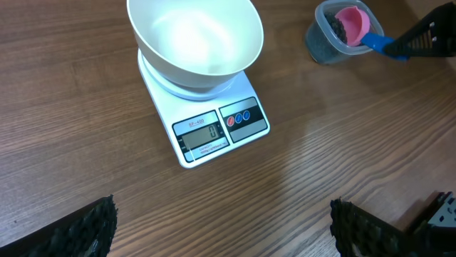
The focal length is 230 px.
Prompt: Gripper pointing at the bowl at (200, 36) with under 40mm of offset from its axis?
(1) Yes
(2) No
Response: 2

Prompt: how far forward along the gripper's pointing direction is the bowl at (200, 36) relative to the finger tips
(1) 95mm
(2) 168mm
(3) 297mm
(4) 54mm
Response: 3

Prompt: Gripper aimed at the small white rectangular scale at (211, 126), within 30mm?
(1) Yes
(2) No
Response: 2

Prompt: What's the remaining forward stroke to the small white rectangular scale?
(1) 222mm
(2) 444mm
Response: 1

